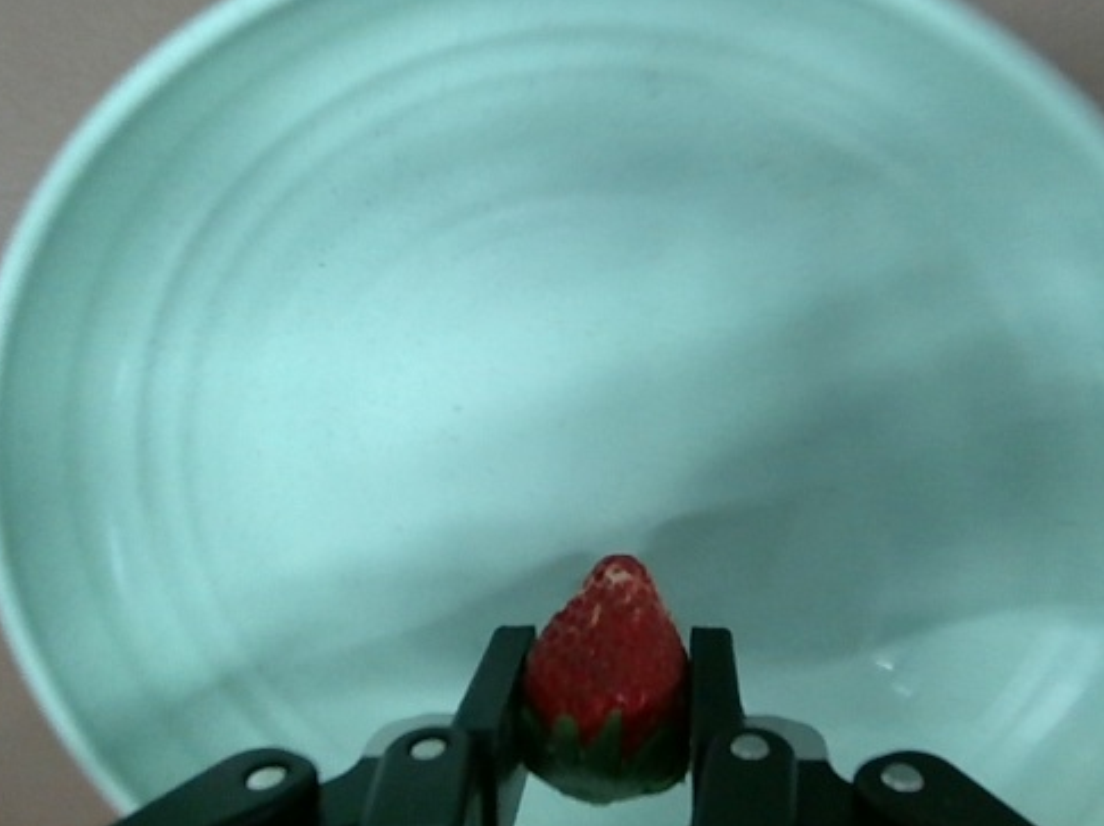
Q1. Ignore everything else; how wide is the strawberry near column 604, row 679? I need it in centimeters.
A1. Approx. 2.5 cm.

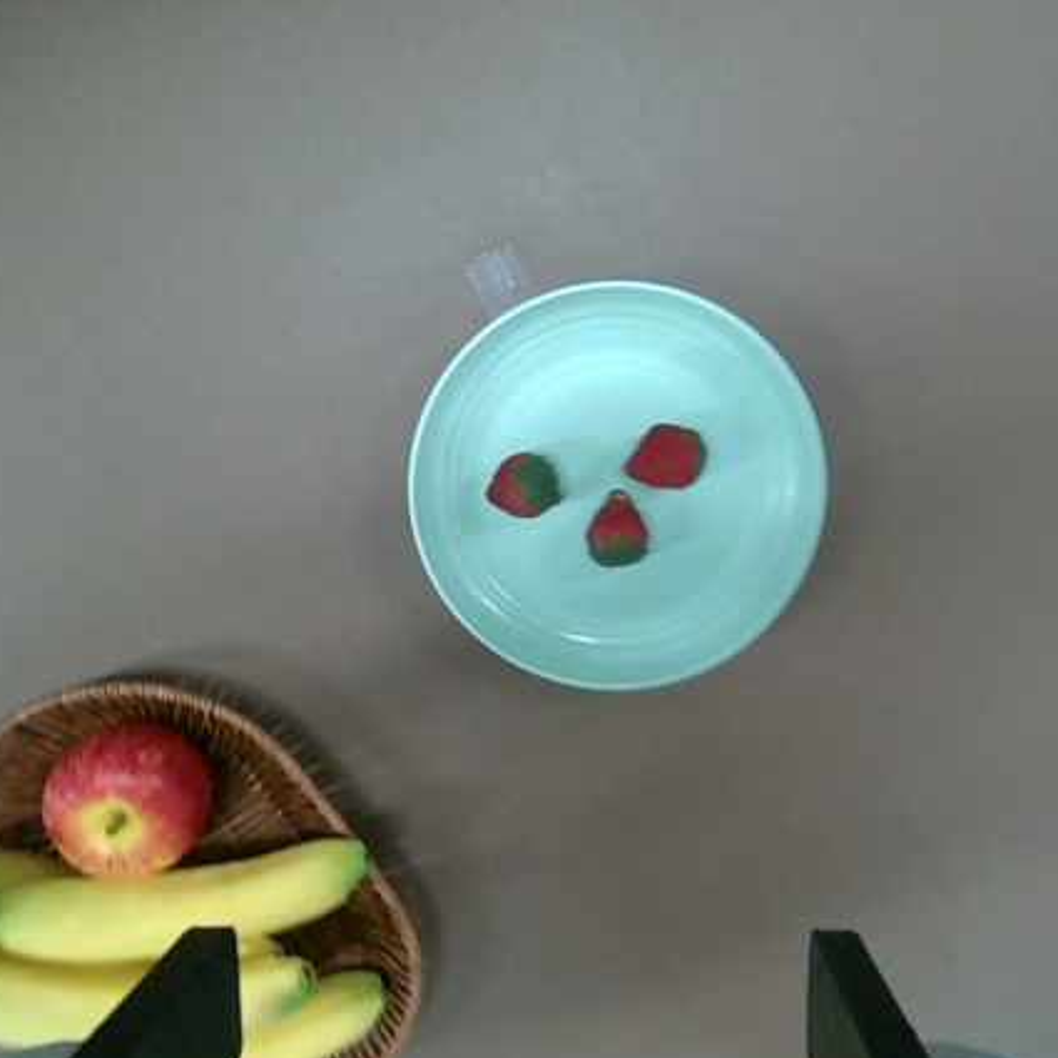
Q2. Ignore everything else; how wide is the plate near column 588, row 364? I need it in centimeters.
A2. Approx. 19.9 cm.

